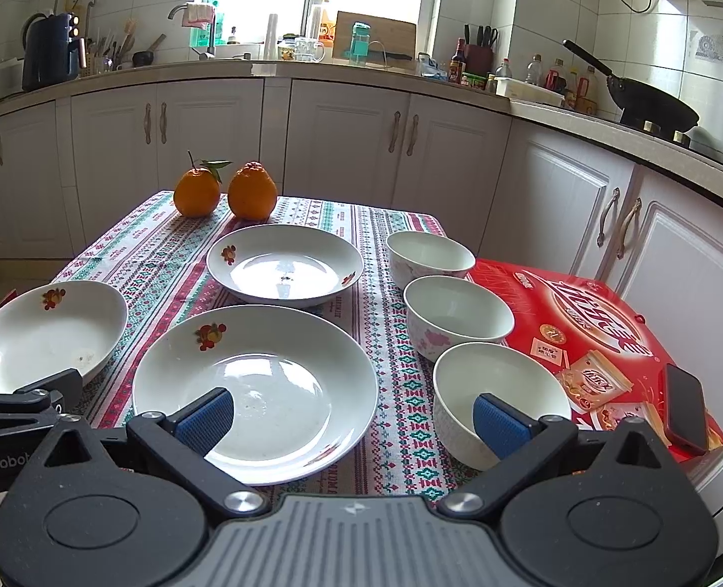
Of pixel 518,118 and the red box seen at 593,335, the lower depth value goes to the red box seen at 593,335.
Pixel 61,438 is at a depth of 2.4 inches.
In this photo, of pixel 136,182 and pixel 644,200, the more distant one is pixel 136,182.
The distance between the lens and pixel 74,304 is 12.4 inches.
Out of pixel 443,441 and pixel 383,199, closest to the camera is pixel 443,441.
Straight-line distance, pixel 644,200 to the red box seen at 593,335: 16.0 inches.
